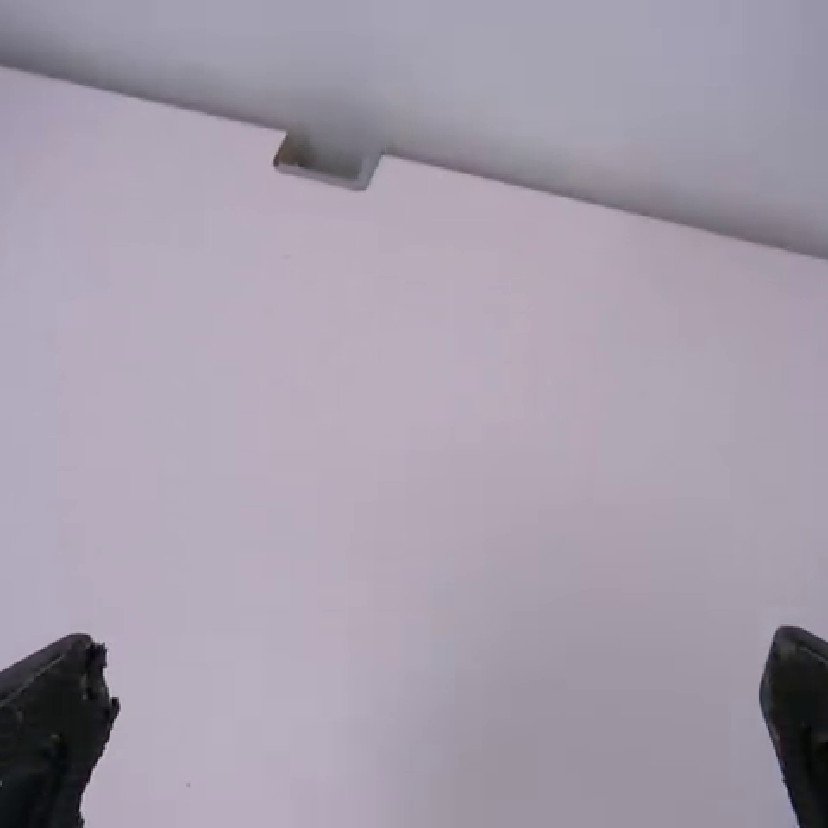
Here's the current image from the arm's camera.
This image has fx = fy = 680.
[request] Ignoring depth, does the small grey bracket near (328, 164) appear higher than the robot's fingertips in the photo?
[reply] yes
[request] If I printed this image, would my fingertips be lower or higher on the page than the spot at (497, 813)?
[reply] higher
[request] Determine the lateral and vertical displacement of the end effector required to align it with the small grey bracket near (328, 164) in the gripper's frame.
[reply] left by 0.068 meters, up by 0.032 meters
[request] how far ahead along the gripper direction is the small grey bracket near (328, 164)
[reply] 0.394 meters
